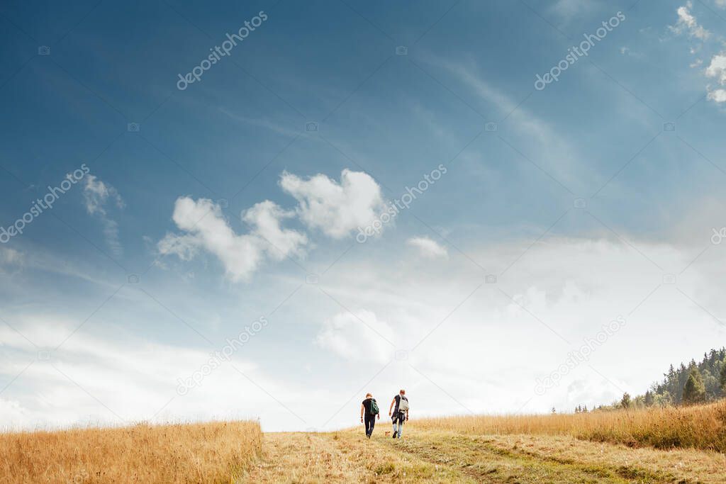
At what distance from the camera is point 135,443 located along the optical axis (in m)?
18.5

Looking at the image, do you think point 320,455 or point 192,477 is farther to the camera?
point 320,455

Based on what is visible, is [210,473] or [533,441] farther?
[533,441]

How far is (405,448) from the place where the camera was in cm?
2162

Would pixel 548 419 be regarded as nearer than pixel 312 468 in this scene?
No

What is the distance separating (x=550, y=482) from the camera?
13.5m

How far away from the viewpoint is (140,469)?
13.7m

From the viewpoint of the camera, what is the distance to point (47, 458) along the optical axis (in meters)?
16.4

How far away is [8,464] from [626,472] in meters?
19.8

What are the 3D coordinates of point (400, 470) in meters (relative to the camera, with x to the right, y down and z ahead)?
(1.12, 6.86, 14.28)

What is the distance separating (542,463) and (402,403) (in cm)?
1091

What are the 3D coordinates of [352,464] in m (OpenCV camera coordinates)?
(-0.35, 7.16, 15.28)

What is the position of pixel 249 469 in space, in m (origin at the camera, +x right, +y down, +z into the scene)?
(-3.61, 7.22, 15.08)

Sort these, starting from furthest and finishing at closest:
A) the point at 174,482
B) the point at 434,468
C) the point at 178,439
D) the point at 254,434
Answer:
the point at 254,434
the point at 178,439
the point at 434,468
the point at 174,482

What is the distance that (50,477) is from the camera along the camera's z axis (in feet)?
46.2

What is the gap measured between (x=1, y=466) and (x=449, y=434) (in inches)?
753

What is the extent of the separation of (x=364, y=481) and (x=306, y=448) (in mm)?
7275

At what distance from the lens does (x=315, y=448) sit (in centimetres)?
1967

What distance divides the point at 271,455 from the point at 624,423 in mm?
15820

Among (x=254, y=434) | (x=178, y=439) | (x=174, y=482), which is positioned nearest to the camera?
(x=174, y=482)

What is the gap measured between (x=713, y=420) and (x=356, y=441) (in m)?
15.1

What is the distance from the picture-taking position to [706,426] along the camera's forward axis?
1888 centimetres

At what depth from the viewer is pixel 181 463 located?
13.8 m
